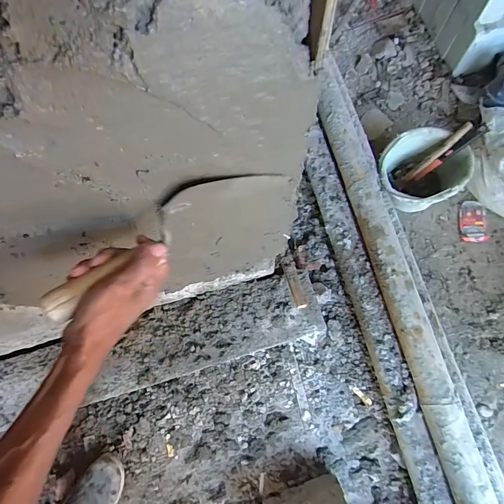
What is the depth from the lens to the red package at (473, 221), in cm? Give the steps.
Edge pixels: (473, 200), (473, 242)
Physical size across the view ≈ 13.1 cm
Apparent size = 242 - 200 = 42 px
Focal length ≈ 360 px
Depth = focal length × physical size / apparent size = 360 × 13.1 / 42 = 112.3 cm
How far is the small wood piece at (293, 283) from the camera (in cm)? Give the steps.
Edge pixels: (287, 262), (302, 308)
Physical size across the view ≈ 10.3 cm
Apparent size = √((302 - 287)² + (308 - 262)²) = 48 px
Depth = focal length × physical size / apparent size = 360 × 10.3 / 48 = 77.3 cm
